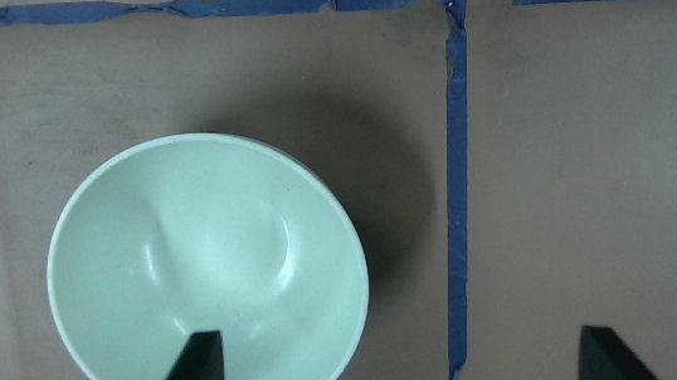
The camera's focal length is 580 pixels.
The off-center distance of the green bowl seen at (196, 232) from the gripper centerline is 92 mm left.
